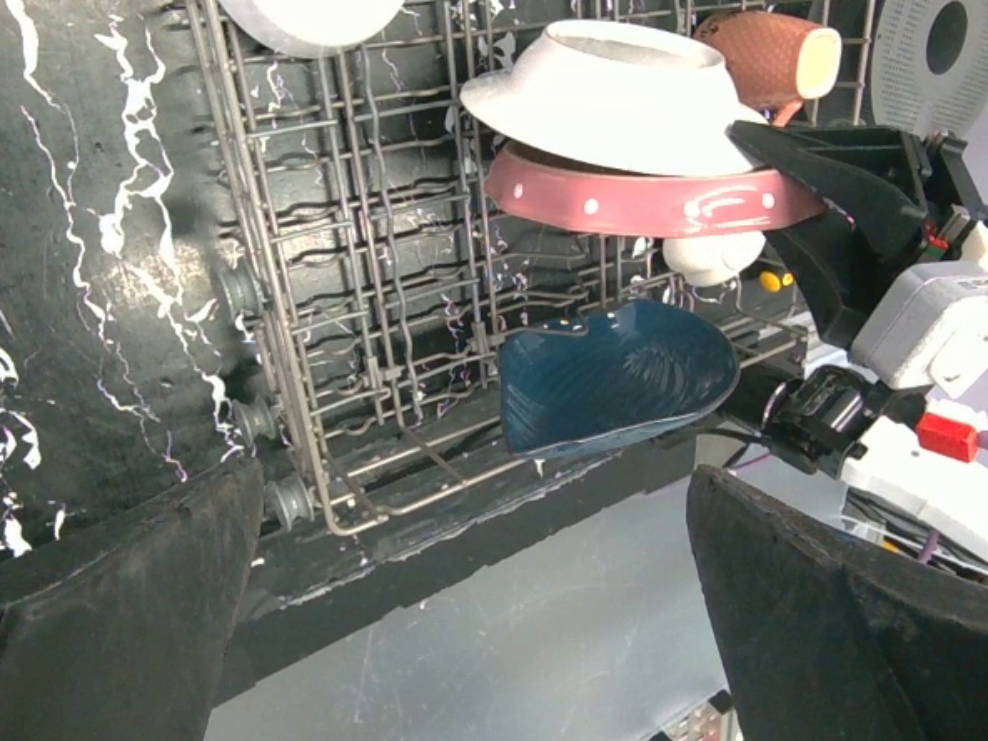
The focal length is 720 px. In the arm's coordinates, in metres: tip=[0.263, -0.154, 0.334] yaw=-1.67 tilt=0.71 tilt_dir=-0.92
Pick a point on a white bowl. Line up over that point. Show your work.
White bowl: pixel (311, 15)
Going straight down, the gripper lands at: (170, 219)
Offset right in the image: about 0.068 m
Offset up in the image: about 0.099 m
Image right, in the arm's axes = (cos(yaw), sin(yaw)) = (cos(-1.67), sin(-1.67)) = (-0.099, -0.995)
Image up, in the arm's axes = (-sin(yaw), cos(yaw)) = (0.995, -0.099)
Move = offset right * image right + offset up * image up = 0.068 * (-0.099, -0.995) + 0.099 * (0.995, -0.099) = (0.092, -0.077) m
Goal = tip + move = (0.263, -0.154) + (0.092, -0.077) = (0.355, -0.231) m
Distance to move = sqrt(0.092^2 + (-0.077)^2) = 0.120 m
Lined up before moving (within 0.02 m)? 0.120 >= 0.02, so no
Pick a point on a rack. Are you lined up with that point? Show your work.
Rack: pixel (384, 282)
Going straight down, the gripper lands at: (170, 219)
Offset right in the image: about 0.125 m
Offset up in the image: about -0.054 m
Image right, in the arm's axes = (cos(yaw), sin(yaw)) = (cos(-1.67), sin(-1.67)) = (-0.099, -0.995)
Image up, in the arm's axes = (-sin(yaw), cos(yaw)) = (0.995, -0.099)
Move = offset right * image right + offset up * image up = 0.125 * (-0.099, -0.995) + (-0.054) * (0.995, -0.099) = (-0.066, -0.119) m
Goal = tip + move = (0.263, -0.154) + (-0.066, -0.119) = (0.197, -0.273) m
Distance to move = sqrt((-0.066)^2 + (-0.119)^2) = 0.136 m
Lined up (within 0.02 m)? 0.136 >= 0.02, so no
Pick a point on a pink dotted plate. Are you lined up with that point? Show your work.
Pink dotted plate: pixel (576, 196)
Going straight down, the gripper lands at: (170, 219)
Offset right in the image: about 0.156 m
Offset up in the image: about 0.021 m
Image right, in the arm's axes = (cos(yaw), sin(yaw)) = (cos(-1.67), sin(-1.67)) = (-0.099, -0.995)
Image up, in the arm's axes = (-sin(yaw), cos(yaw)) = (0.995, -0.099)
Move = offset right * image right + offset up * image up = 0.156 * (-0.099, -0.995) + 0.021 * (0.995, -0.099) = (0.005, -0.157) m
Goal = tip + move = (0.263, -0.154) + (0.005, -0.157) = (0.268, -0.311) m
Distance to move = sqrt(0.005^2 + (-0.157)^2) = 0.157 m
Lined up (within 0.02 m)? 0.157 >= 0.02, so no
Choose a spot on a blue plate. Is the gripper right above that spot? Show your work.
Blue plate: pixel (611, 378)
Going straight down, the gripper lands at: (170, 219)
Offset right in the image: about 0.255 m
Offset up in the image: about -0.120 m
Image right, in the arm's axes = (cos(yaw), sin(yaw)) = (cos(-1.67), sin(-1.67)) = (-0.099, -0.995)
Image up, in the arm's axes = (-sin(yaw), cos(yaw)) = (0.995, -0.099)
Move = offset right * image right + offset up * image up = 0.255 * (-0.099, -0.995) + (-0.120) * (0.995, -0.099) = (-0.145, -0.242) m
Goal = tip + move = (0.263, -0.154) + (-0.145, -0.242) = (0.118, -0.396) m
Distance to move = sqrt((-0.145)^2 + (-0.242)^2) = 0.282 m
Lined up (within 0.02 m)? 0.282 >= 0.02, so no
